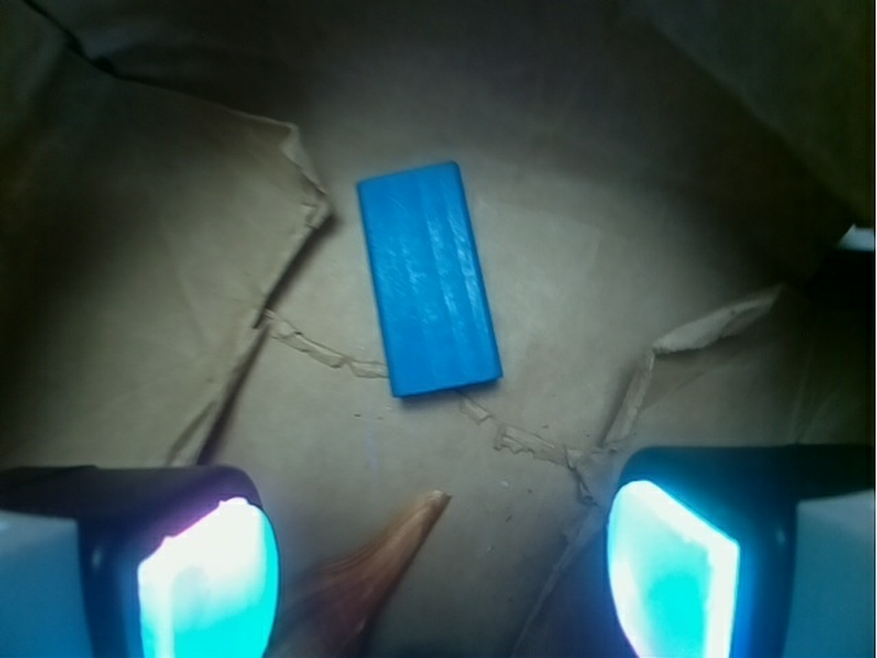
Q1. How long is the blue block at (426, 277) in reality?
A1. It comes to about 61 millimeters.

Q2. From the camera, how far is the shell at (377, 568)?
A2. I'd estimate 122 millimeters.

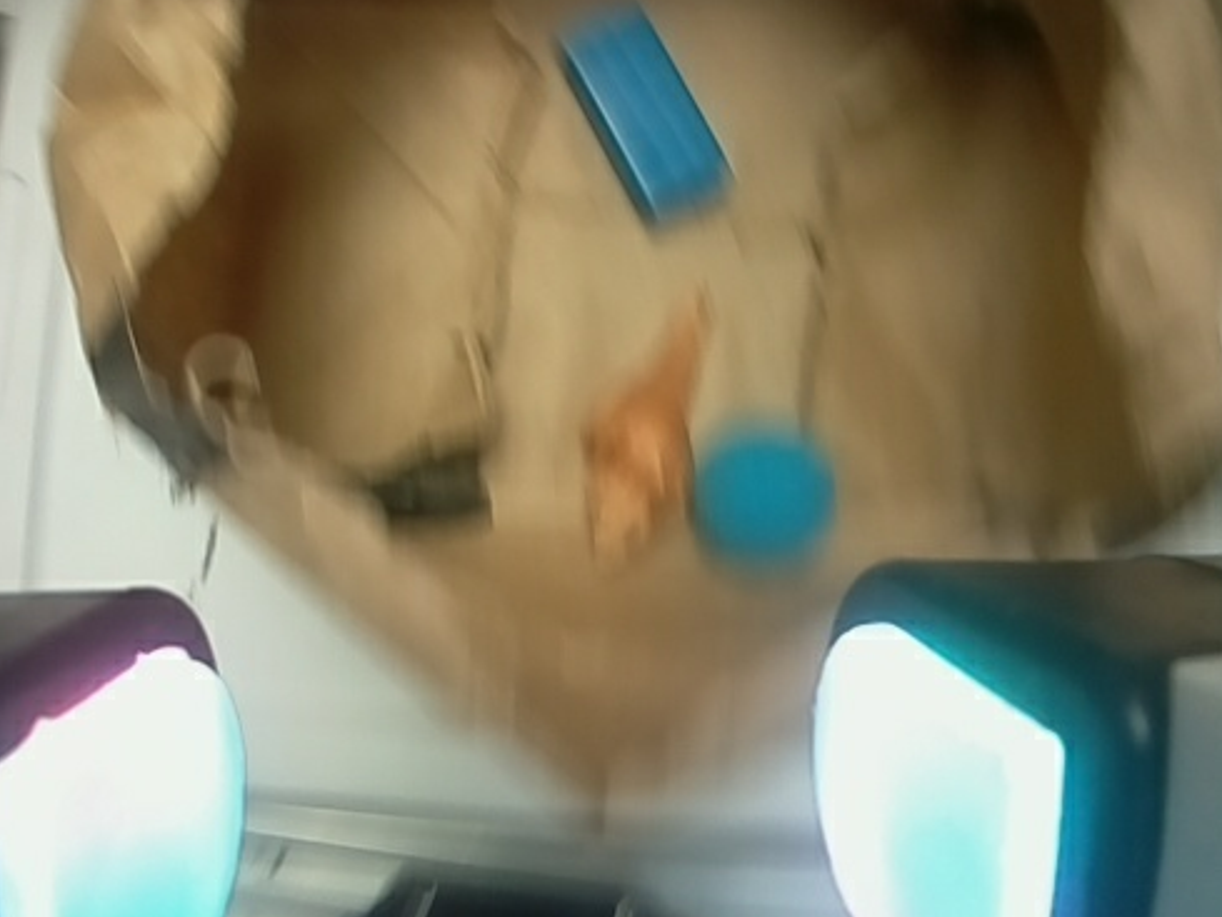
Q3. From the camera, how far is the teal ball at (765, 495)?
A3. I'd estimate 226 millimeters.

